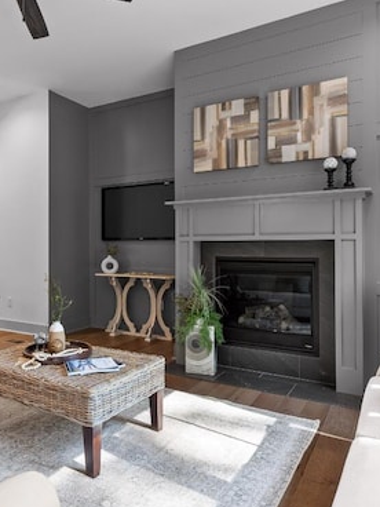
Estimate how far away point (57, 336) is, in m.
2.338
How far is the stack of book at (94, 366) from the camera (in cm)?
209.2
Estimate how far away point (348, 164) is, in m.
2.922
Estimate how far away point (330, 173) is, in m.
2.973
